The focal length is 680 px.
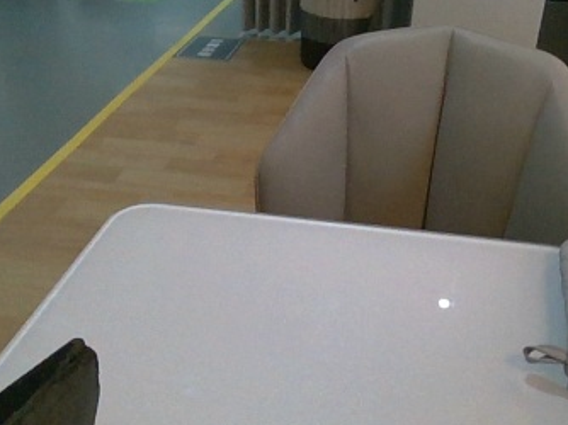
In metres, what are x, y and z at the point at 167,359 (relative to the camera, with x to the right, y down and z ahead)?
(-0.105, 0.133, 0.615)

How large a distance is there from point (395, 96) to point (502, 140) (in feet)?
0.49

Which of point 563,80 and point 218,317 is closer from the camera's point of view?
point 218,317

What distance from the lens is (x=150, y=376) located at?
59.5 cm

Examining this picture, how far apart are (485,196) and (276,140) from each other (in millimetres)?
289

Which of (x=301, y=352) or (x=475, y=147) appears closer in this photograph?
(x=301, y=352)

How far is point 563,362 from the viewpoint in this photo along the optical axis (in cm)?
57.8

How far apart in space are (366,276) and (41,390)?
2.172ft

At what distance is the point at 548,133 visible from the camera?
0.84 m

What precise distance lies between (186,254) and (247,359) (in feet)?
0.64

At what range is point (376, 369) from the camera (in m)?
0.60

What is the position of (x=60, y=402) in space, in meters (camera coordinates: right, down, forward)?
(-0.029, 0.024, 0.088)

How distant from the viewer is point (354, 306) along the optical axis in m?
0.68

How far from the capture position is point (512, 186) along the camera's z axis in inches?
34.64

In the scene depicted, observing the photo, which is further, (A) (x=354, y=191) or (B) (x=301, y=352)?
(A) (x=354, y=191)

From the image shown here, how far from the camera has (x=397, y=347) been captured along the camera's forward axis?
2.053 feet

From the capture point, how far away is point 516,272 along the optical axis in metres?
0.73

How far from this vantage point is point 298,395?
22.59 inches

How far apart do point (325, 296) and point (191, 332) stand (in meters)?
0.14

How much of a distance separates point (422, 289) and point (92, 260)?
36.2 cm

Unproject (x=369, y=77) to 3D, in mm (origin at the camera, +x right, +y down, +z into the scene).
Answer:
(111, -174, 877)
